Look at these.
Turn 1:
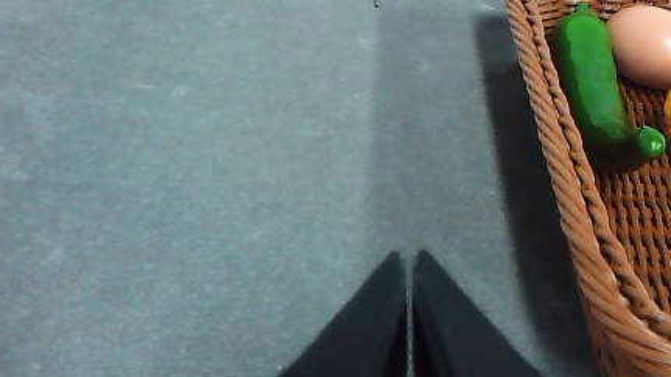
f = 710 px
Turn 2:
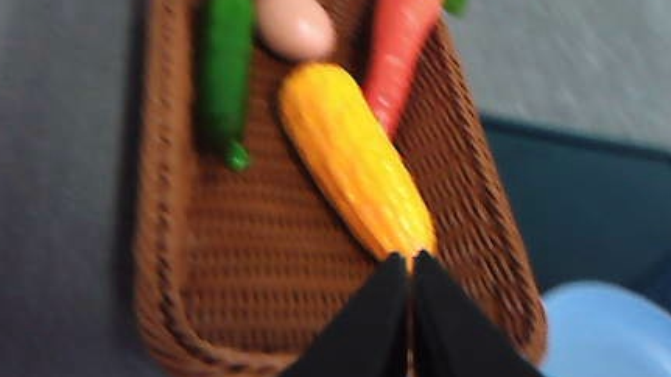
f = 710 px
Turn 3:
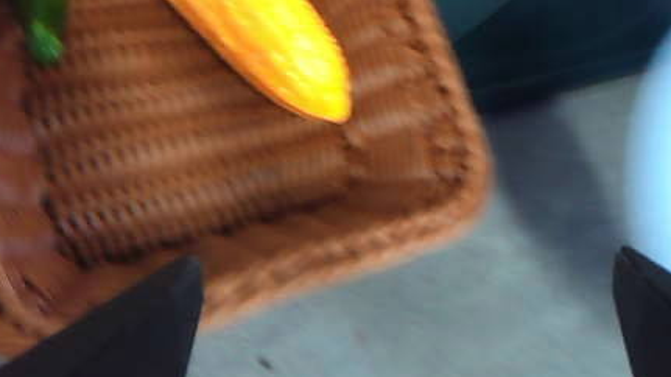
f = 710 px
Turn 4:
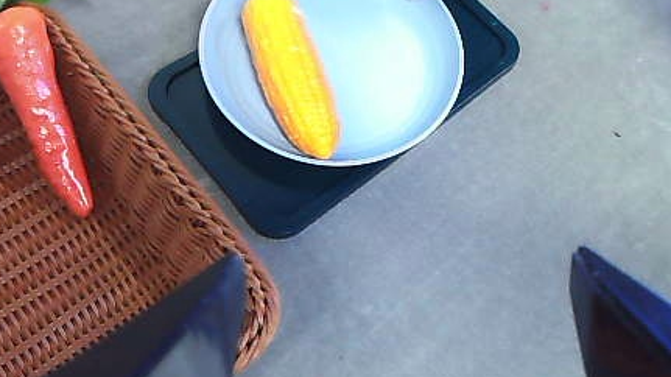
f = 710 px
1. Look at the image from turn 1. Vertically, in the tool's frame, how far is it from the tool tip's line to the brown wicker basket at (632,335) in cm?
Around 5.5 cm down, I think.
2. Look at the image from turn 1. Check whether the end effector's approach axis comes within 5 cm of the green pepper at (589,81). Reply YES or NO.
NO
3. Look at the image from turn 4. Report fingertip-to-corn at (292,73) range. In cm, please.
roughly 40.7 cm
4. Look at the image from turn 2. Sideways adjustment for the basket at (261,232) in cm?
Just about 7.9 cm to the left.
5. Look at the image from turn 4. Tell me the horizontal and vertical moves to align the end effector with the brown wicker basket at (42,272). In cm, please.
The offset is 23.0 cm to the left and 18.5 cm down.
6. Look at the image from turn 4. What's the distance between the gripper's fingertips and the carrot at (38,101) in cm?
Close to 40.8 cm.
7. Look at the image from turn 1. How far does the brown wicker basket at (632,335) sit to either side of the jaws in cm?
It comes to 5.9 cm to the right.
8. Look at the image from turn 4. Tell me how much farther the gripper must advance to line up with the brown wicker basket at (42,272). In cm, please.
Estimated 27.3 cm.
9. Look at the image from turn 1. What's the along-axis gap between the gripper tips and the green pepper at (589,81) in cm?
Around 23.3 cm forward.
